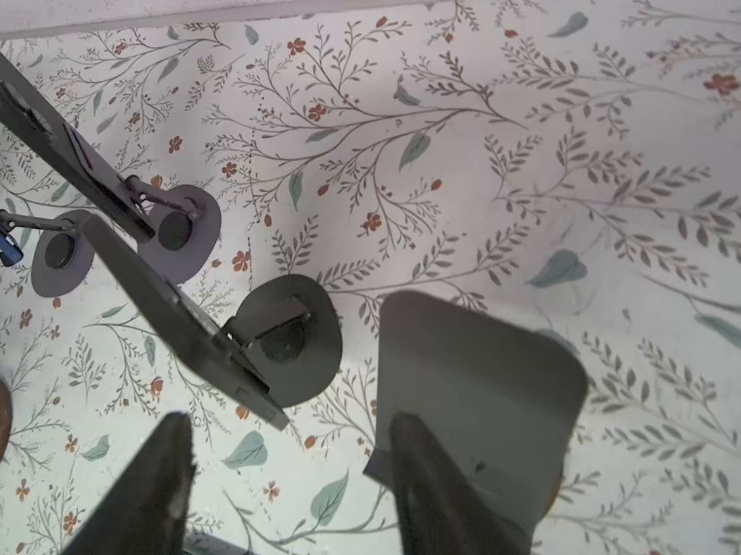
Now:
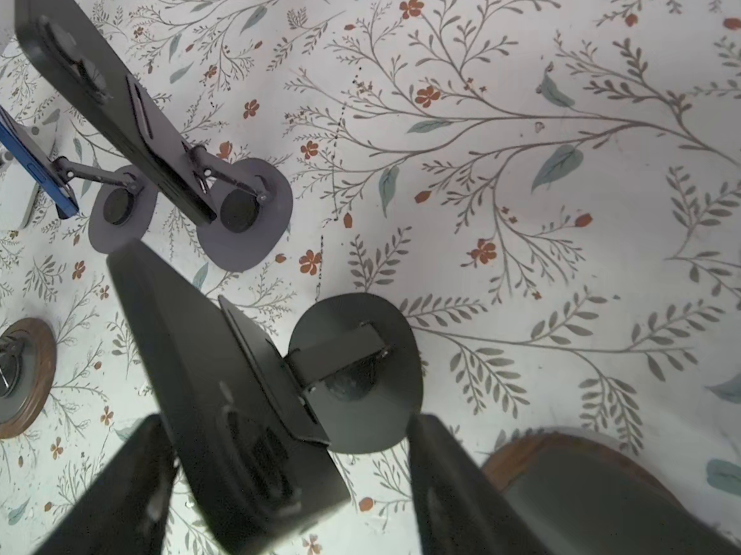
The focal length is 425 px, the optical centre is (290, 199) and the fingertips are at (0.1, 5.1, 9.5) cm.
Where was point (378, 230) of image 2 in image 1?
[292, 223]
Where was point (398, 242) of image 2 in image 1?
[309, 229]
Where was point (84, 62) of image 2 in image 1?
[32, 110]
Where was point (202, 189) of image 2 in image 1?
[140, 212]
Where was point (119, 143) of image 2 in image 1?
[68, 174]
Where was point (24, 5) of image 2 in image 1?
out of view
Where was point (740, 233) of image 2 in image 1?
[532, 173]
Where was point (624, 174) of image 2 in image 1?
[458, 146]
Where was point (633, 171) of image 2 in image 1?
[463, 143]
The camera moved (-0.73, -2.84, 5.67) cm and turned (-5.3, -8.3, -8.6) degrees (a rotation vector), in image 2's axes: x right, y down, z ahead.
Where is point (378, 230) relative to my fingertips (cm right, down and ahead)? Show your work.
In image 1: (292, 223)
Lens distortion: small
Corrected for the turn = (292, 223) rotated by (5.3, 8.3, 8.6) degrees = (353, 188)
Shift in y = 188 − 230 = -42 px
Pixels from centre = 188 − 199 = -11 px
Depth = (focal length × move down − pixels from centre × move ahead) / shift = (425 × (-2.84) − (-11) × 5.67) / (-42) = (-1207 − (-62.37)) / (-42) = -1144.63 / (-42) = 27.3 cm
Right of the camera = (x − centre x) × depth / focal length = (378 − 290) × 27.3 / 425 = 5.7 cm
Down from the camera = (y − centre y) × depth / focal length = (230 − 199) × 27.3 / 425 = 2.0 cm
From the fingertips = (right, down, depth) − fingertips = (5.7, 2.0, 27.3) − (0.1, 5.1, 9.5) = (5.6, -3.1, 17.8) cm
Between the fingers? no
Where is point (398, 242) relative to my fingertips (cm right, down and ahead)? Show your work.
In image 1: (309, 229)
Lens distortion: small
Corrected for the turn = (309, 229) rotated by (5.3, 8.3, 8.6) degrees = (369, 197)
Shift in y = 197 − 242 = -45 px
Pixels from centre = 197 − 199 = -2 px
Depth = (focal length × move down − pixels from centre × move ahead) / shift = (425 × (-2.84) − (-2) × 5.67) / (-45) = (-1207 − (-11.34)) / (-45) = -1195.66 / (-45) = 26.6 cm
Right of the camera ≈ 6.8 cm
Down from the camera ≈ 2.5 cm
From the fingertips = (right, down, depth) − fingertips = (6.8, 2.5, 26.6) − (0.1, 5.1, 9.5) = (6.7, -2.6, 17.1) cm
Between the fingers? no
